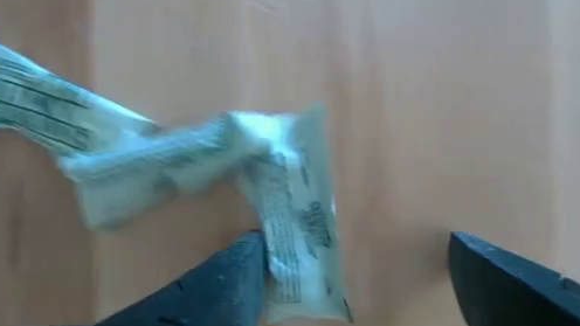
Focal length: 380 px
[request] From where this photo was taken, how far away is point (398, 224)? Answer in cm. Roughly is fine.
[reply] approx. 10 cm
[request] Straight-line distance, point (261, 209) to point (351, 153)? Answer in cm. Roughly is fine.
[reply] approx. 3 cm
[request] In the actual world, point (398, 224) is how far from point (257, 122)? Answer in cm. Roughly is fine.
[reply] approx. 5 cm
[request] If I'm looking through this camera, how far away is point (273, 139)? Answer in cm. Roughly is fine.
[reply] approx. 10 cm
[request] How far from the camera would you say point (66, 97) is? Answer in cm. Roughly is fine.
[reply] approx. 10 cm
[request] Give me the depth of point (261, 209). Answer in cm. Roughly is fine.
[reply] approx. 10 cm
